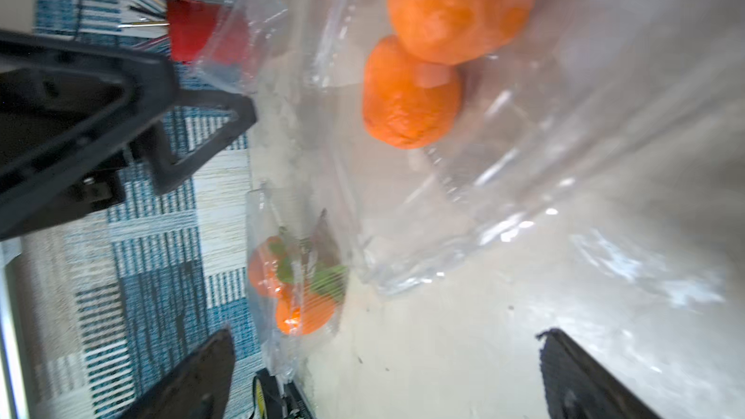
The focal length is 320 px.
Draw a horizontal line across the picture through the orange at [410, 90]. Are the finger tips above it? no
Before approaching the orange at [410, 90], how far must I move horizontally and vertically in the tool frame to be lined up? right 0.010m, up 0.050m
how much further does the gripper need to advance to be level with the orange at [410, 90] 0.093m
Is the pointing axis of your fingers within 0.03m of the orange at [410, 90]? no
